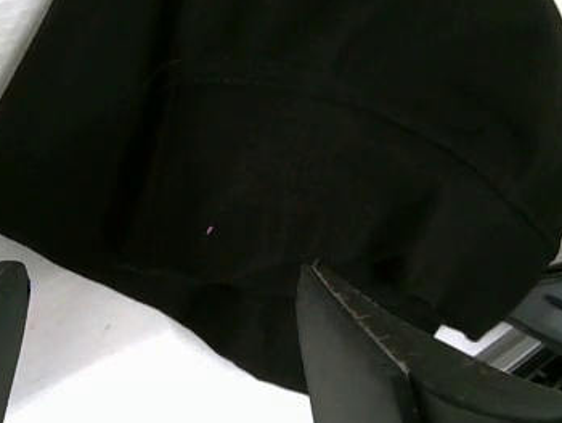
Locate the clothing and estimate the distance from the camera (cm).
x=323, y=57, 22 cm

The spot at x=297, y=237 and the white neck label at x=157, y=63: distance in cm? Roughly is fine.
I don't see any white neck label in this image.

